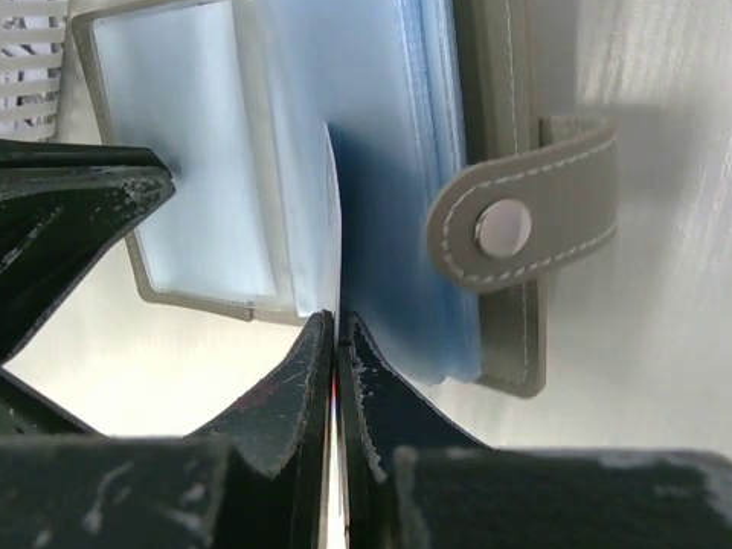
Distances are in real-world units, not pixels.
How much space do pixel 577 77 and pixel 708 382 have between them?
72 millimetres

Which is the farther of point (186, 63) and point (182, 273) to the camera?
point (182, 273)

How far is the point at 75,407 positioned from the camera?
0.30 metres

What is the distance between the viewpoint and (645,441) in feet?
0.47

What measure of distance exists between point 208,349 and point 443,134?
0.14 meters

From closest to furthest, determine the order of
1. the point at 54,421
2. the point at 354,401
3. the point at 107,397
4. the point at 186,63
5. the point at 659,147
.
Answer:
1. the point at 354,401
2. the point at 659,147
3. the point at 186,63
4. the point at 107,397
5. the point at 54,421

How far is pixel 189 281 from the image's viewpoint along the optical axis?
214 mm

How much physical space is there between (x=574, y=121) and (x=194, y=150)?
12.3 centimetres

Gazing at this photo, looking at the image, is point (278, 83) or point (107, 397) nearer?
point (278, 83)

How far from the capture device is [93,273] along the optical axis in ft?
0.83

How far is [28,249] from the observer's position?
17.0 centimetres

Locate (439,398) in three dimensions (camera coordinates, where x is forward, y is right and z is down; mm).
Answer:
(173, 21, 35)

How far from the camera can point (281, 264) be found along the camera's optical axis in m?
0.19

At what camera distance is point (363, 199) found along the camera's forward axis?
0.15 meters

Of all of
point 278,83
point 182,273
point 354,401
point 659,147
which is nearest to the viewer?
point 354,401

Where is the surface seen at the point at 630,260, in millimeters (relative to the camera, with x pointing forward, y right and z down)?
(132, 58, -3)

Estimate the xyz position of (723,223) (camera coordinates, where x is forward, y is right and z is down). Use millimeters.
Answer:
(120, 72, -10)

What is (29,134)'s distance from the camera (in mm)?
223

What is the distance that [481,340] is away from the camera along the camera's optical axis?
5.66 inches

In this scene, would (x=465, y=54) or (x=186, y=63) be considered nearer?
(x=465, y=54)

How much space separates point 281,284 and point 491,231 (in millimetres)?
95

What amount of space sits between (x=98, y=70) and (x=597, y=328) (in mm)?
186

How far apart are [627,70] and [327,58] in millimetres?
67
